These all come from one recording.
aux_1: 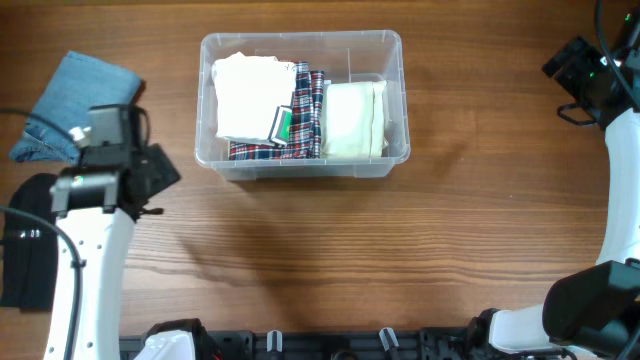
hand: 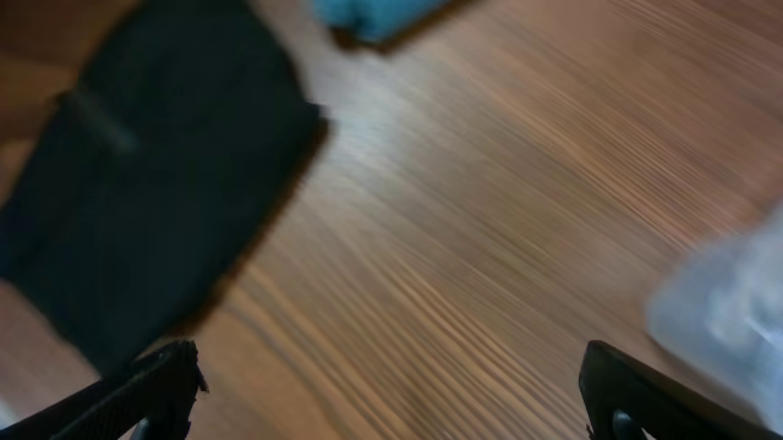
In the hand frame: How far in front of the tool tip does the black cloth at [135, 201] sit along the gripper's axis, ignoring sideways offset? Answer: In the gripper's forward direction, the gap from the tips to the black cloth at [135, 201] measures 16.7 centimeters.
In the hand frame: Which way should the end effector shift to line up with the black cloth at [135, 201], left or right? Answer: To reach the black cloth at [135, 201], the hand has to go left.
